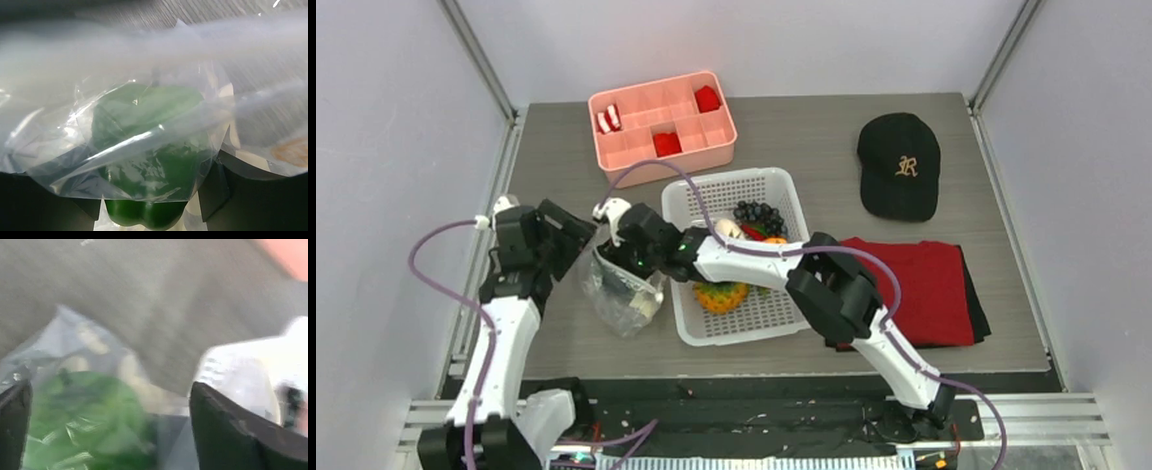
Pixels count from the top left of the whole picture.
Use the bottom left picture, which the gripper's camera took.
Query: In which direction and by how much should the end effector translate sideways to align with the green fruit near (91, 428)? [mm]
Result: left by 15 millimeters
